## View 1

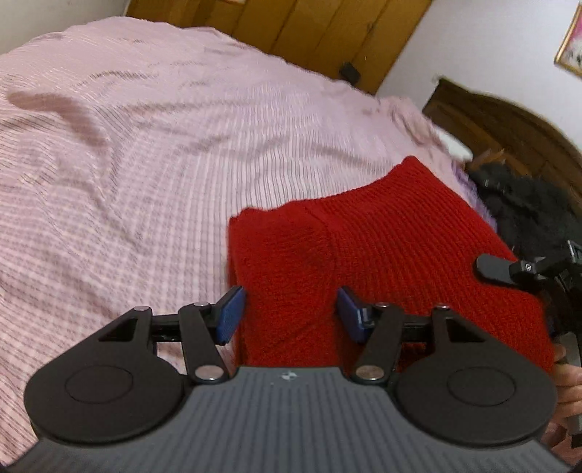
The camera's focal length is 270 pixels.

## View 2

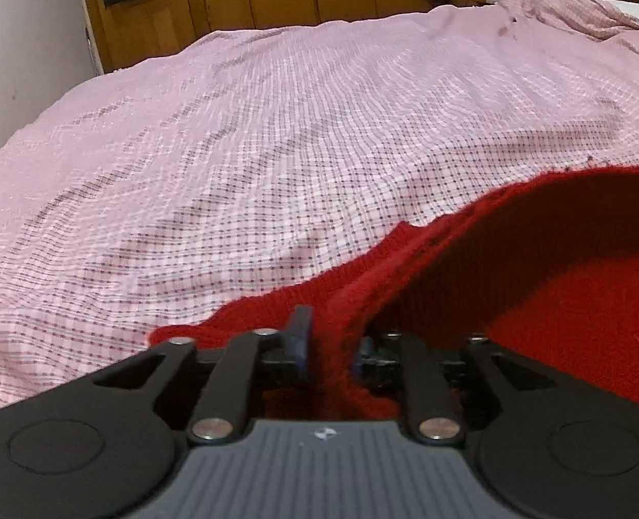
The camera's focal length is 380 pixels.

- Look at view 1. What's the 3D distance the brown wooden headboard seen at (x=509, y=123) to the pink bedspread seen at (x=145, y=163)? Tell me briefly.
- It comes to 1727 mm.
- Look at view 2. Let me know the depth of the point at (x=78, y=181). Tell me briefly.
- Close to 364 mm.
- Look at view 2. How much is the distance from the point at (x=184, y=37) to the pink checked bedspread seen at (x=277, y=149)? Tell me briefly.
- 2922 mm or so.
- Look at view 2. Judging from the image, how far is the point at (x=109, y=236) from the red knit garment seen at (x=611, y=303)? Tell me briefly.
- They're about 325 mm apart.
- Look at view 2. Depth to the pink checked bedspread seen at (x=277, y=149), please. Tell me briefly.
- That's 339 mm.
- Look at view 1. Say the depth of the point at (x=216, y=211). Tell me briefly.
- About 281 mm from the camera.
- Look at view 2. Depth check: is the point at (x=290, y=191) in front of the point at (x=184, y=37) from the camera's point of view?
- Yes
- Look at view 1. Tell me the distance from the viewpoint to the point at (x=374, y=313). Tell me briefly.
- Approximately 108 mm.
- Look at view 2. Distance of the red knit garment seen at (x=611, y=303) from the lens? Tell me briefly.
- Roughly 145 mm from the viewpoint.
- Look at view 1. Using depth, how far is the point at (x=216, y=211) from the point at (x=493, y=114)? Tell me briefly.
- approx 1752 mm
